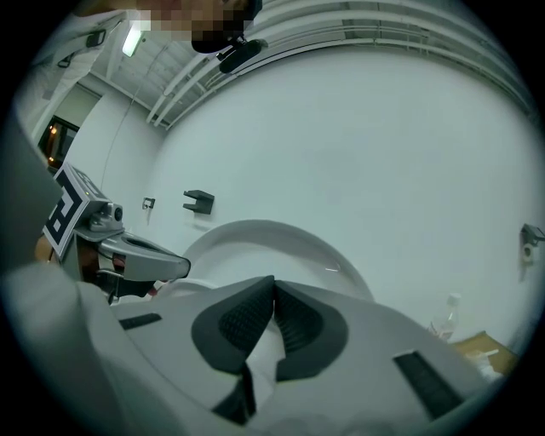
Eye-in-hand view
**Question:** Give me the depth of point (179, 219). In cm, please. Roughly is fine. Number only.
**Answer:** 75

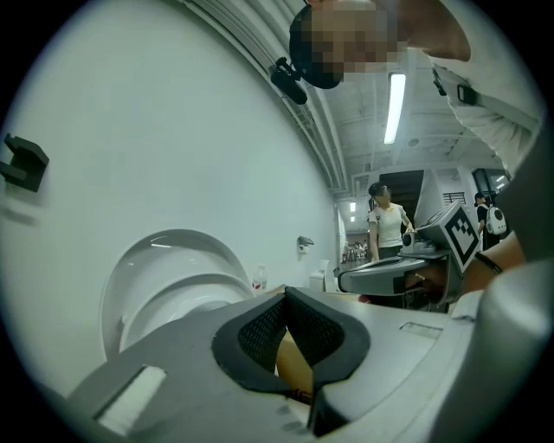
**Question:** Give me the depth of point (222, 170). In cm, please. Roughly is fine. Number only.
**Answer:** 59

